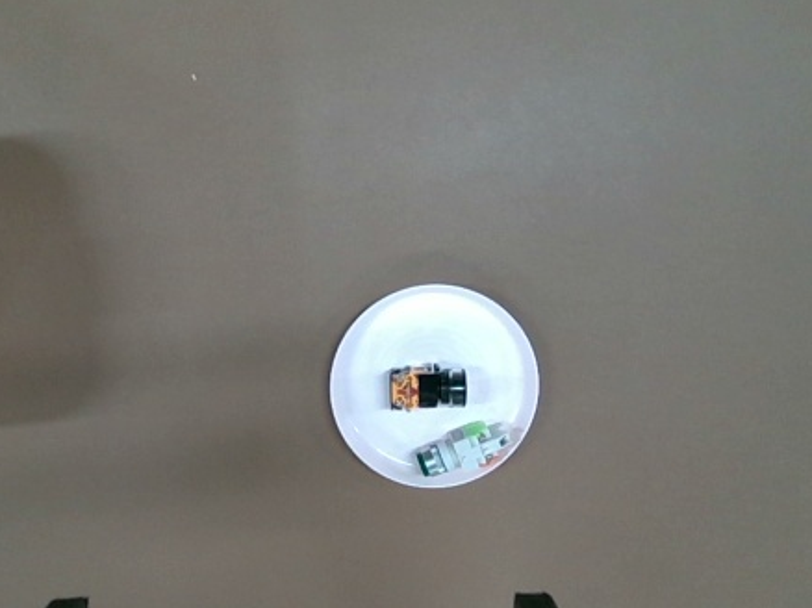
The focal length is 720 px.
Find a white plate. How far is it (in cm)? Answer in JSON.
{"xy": [425, 325], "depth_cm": 63.5}
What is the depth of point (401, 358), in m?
0.64
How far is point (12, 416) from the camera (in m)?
0.67
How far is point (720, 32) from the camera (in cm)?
59.5
